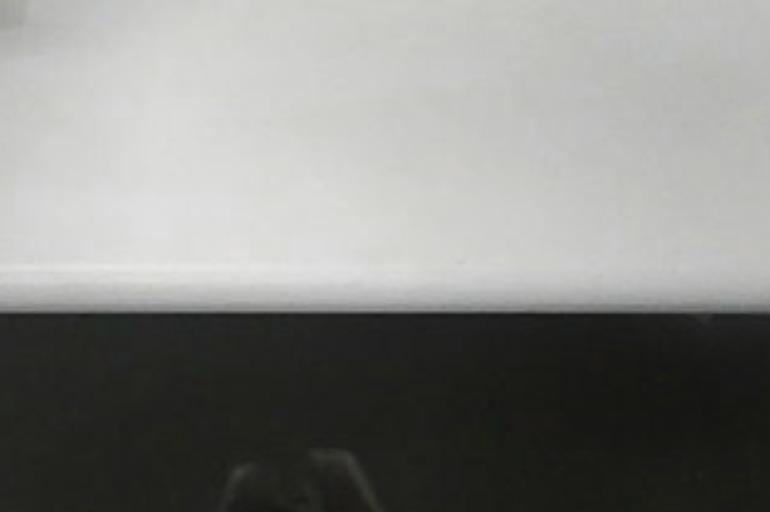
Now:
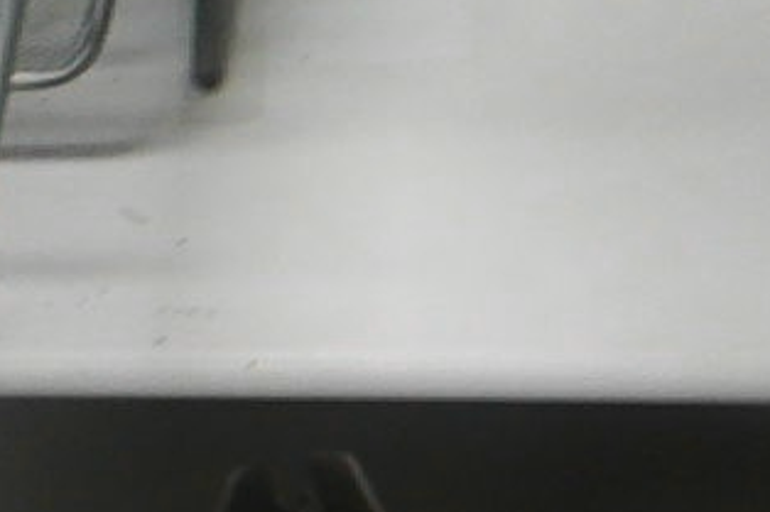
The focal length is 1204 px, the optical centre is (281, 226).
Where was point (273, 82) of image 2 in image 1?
out of view
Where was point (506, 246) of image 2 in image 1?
[270, 161]
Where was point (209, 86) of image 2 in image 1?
out of view
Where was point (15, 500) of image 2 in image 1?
out of view
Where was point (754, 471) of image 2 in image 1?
[513, 415]
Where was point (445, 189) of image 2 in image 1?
[211, 104]
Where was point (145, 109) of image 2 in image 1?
out of view
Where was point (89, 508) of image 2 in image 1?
out of view
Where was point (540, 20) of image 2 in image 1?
out of view
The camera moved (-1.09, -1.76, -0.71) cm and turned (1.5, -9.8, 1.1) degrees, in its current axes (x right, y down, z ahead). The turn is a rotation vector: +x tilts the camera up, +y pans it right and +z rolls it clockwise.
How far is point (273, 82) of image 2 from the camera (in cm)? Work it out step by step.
Same point in image 1: out of view, so can't triangulate
Depth by eye ≈ 43.9 cm
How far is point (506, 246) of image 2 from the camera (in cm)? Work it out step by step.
Same point in image 1: (270, 161)
Lens distortion: small
Corrected for the turn = (270, 161) rotated by (-1.5, 9.8, -1.1) degrees = (477, 190)
Parallax in y = 190 - 246 = -56 px
Pixels from centre = 190 - 226 = -36 px
Depth = (focal length · move down - pixels from centre · move ahead) / parallax = (1204 · (-1.76) - (-36) · (-0.71)) / (-56) = (-2119.04 - 25.56) / (-56) = -2144.6 / (-56) = 38.3 cm
